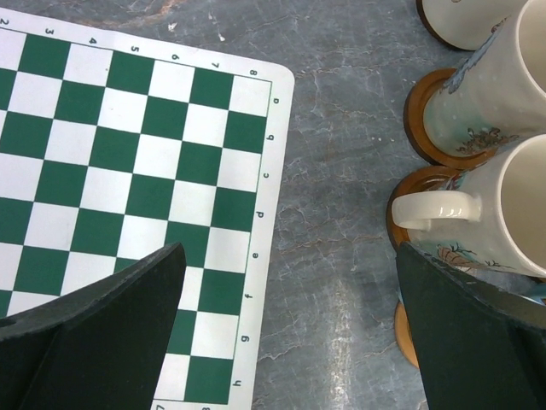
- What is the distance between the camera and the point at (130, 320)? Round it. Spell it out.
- ten centimetres
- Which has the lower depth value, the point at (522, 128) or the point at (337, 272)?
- the point at (522, 128)
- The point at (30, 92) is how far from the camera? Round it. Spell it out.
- thirty-three centimetres
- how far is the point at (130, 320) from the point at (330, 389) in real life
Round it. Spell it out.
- twenty-eight centimetres
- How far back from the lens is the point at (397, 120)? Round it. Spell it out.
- thirty-seven centimetres
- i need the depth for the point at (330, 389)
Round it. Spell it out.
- thirty-three centimetres
